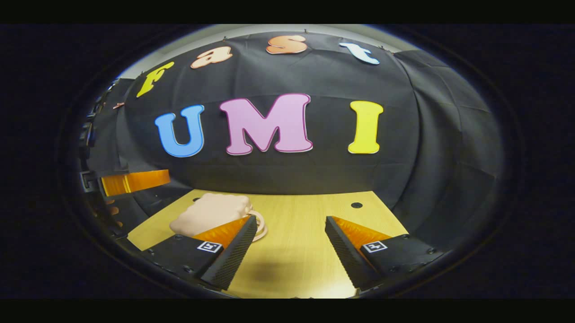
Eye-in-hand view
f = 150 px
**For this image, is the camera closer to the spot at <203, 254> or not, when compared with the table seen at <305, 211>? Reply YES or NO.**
YES.

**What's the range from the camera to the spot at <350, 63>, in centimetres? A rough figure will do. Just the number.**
46

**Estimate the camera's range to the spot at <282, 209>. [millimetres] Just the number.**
627

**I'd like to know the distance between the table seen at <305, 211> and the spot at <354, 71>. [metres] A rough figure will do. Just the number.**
0.77

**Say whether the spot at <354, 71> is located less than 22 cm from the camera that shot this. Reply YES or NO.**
NO.

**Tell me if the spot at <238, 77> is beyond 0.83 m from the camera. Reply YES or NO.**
NO.

